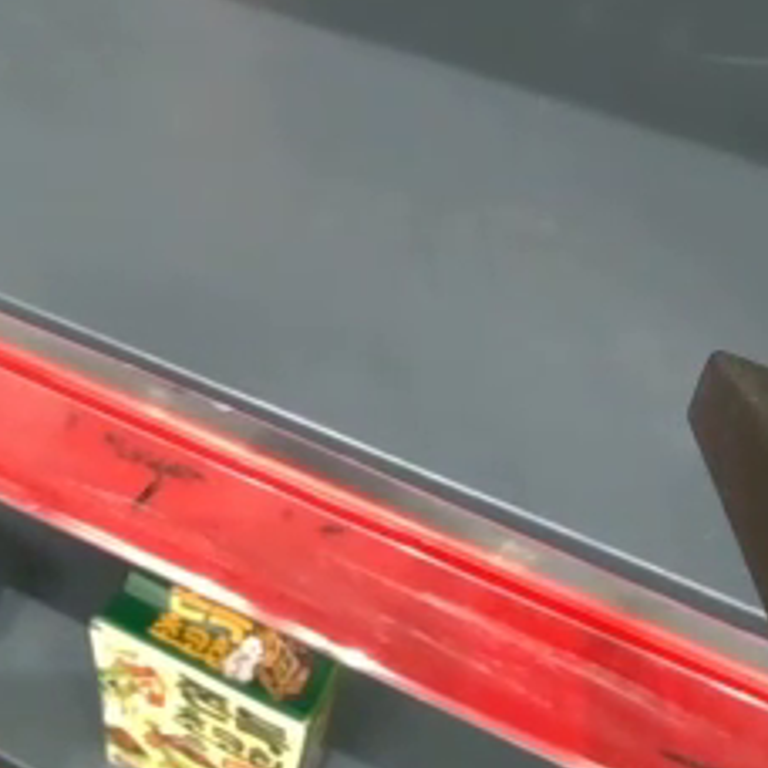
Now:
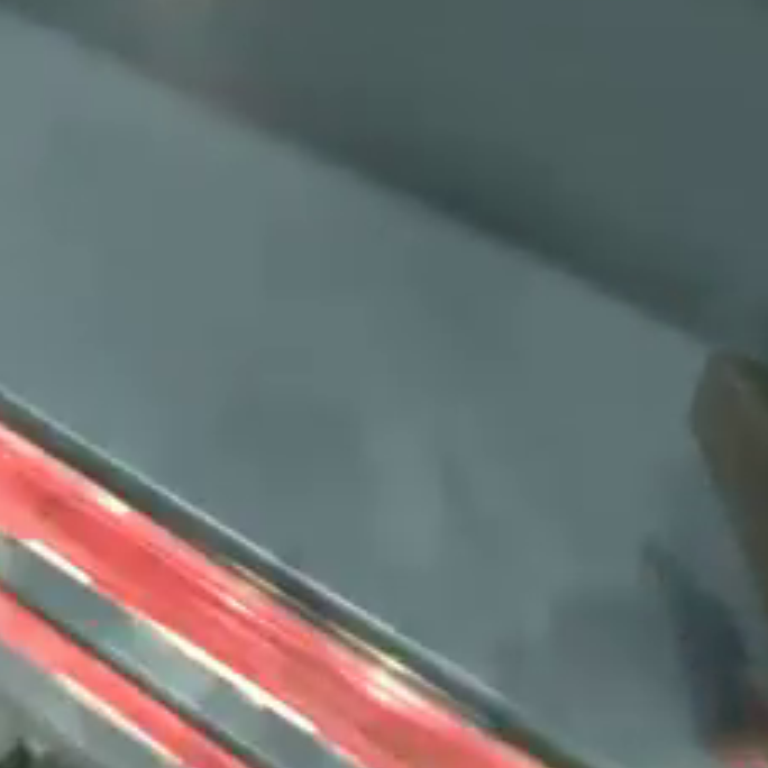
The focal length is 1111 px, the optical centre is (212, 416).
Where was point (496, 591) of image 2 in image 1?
out of view
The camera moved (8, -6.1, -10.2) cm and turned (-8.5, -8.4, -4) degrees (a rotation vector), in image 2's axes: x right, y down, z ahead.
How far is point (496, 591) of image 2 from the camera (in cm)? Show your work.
Match in image 1: out of view, so can't triangulate
Depth by eye ≈ 31.9 cm
